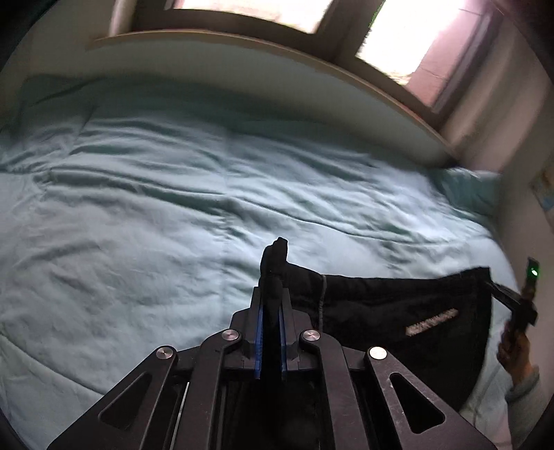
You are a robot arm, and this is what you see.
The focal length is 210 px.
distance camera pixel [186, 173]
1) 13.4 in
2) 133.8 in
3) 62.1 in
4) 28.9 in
1)
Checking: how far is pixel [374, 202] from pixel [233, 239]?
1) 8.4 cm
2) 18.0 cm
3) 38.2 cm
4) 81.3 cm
3)
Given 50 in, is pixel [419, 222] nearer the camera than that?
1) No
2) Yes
2)
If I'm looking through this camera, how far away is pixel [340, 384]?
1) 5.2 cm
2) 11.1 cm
1)
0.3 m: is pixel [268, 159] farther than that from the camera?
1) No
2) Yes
2)
